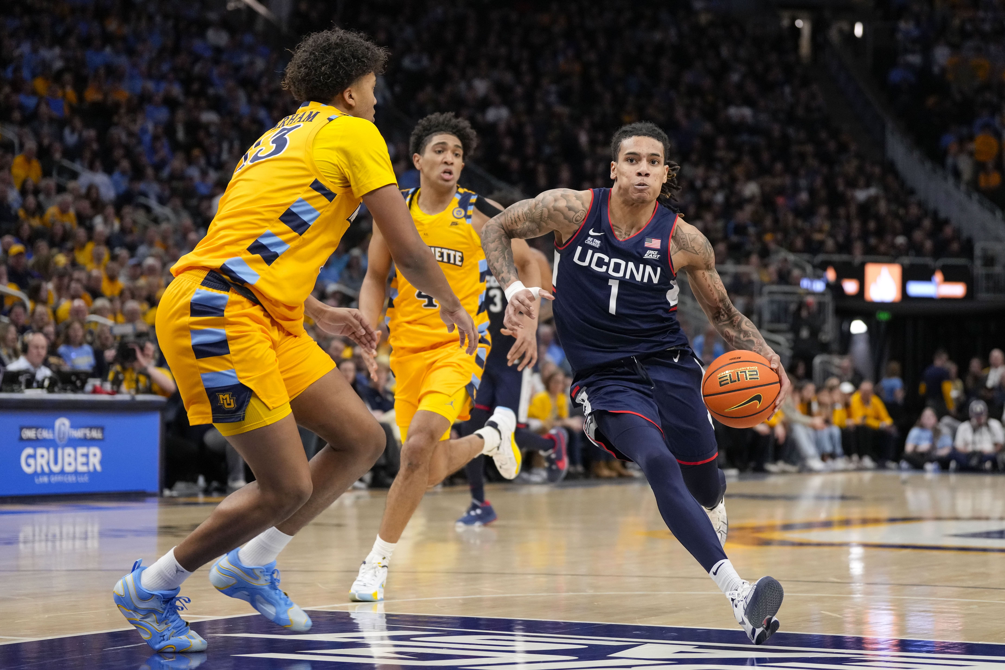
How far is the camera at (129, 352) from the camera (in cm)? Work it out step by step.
Edge pixels: (117, 362), (147, 336)
Physical size ≈ 37.3 cm
Size in the image = √((147 - 117)² + (362 - 336)²) = 40 px
Focal length ≈ 1230 px
Depth = focal length × physical size / size in the image = 1230 × 37.3 / 40 = 1147.0 cm
